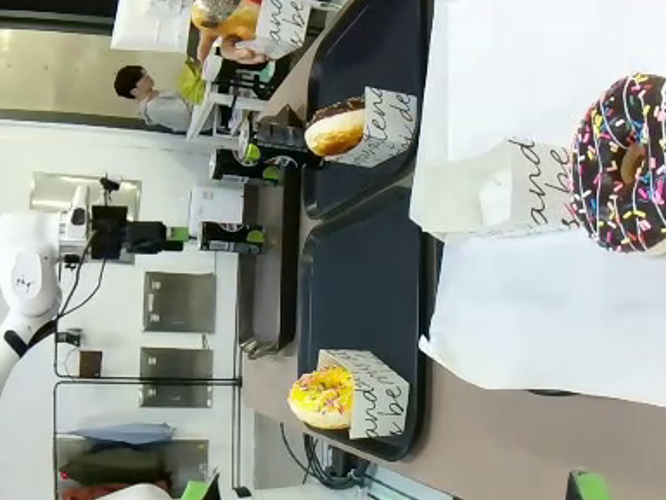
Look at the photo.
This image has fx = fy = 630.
Distance of the surface at (x=80, y=364) from the lens? Give it in feet. Return JSON.
Answer: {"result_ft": 13.3}
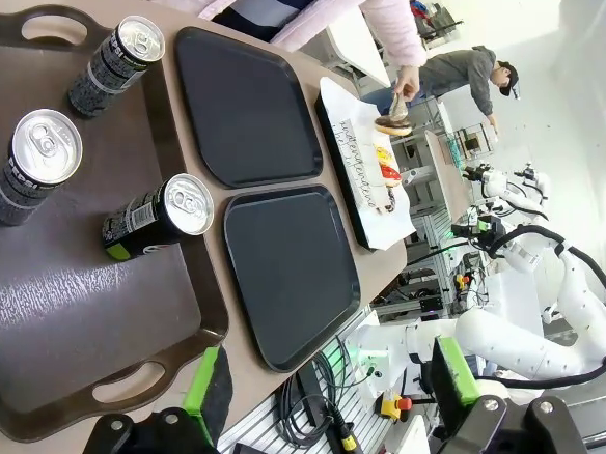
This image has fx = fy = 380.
Distance of the surface at (x=154, y=32) from the lens? Give it in feet. Return JSON.
Answer: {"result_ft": 1.0}
